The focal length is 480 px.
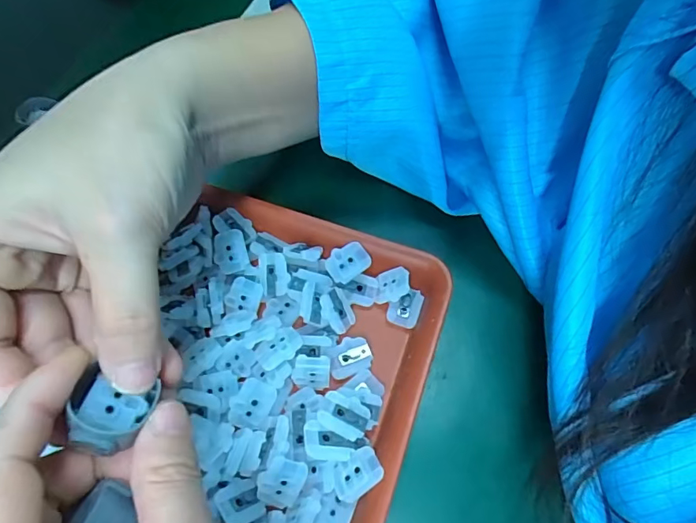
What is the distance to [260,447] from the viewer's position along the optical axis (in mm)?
197

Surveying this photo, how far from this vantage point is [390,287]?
242 millimetres

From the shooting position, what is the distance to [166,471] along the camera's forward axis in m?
0.137

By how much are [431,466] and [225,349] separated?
10.8 centimetres

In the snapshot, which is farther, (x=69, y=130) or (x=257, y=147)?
(x=257, y=147)

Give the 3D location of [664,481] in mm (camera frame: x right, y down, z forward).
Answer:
(111, 77, 168)

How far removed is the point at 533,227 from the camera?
242 millimetres

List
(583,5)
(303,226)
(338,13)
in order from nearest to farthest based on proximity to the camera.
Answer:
(583,5), (338,13), (303,226)

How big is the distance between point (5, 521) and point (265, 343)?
11.9cm

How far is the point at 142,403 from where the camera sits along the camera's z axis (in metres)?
0.155

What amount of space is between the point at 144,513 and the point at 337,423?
0.282 feet

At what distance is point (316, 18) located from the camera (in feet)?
0.708

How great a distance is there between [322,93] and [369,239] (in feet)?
0.247

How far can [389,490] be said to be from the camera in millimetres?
191

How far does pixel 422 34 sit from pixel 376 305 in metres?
0.140

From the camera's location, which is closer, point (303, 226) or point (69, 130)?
point (69, 130)

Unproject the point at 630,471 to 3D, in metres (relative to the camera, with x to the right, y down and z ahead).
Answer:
(0.103, 0.076, 0.173)

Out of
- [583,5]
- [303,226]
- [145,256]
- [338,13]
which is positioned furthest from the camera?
[303,226]

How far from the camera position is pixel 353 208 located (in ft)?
0.941

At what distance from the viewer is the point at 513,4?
19.8cm

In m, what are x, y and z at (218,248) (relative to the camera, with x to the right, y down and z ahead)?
(-0.066, -0.007, 0.245)

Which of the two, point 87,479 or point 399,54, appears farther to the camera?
point 399,54

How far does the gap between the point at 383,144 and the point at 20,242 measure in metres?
0.165
